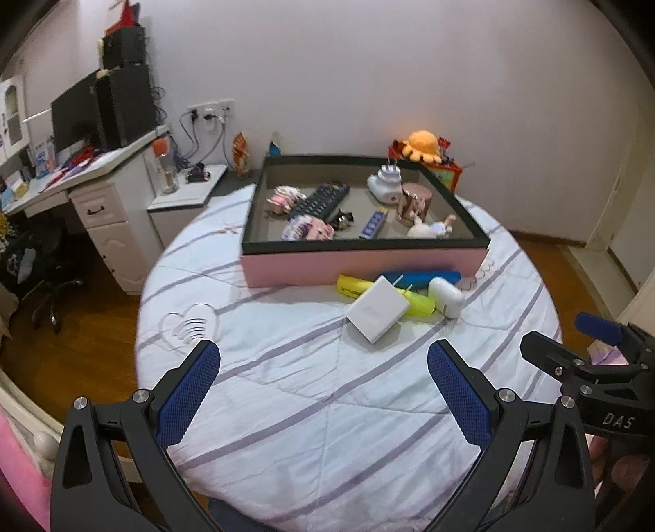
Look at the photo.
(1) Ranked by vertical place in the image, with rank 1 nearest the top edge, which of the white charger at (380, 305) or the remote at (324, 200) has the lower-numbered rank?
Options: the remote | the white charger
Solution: the remote
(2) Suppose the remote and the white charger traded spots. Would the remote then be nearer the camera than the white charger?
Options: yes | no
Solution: yes
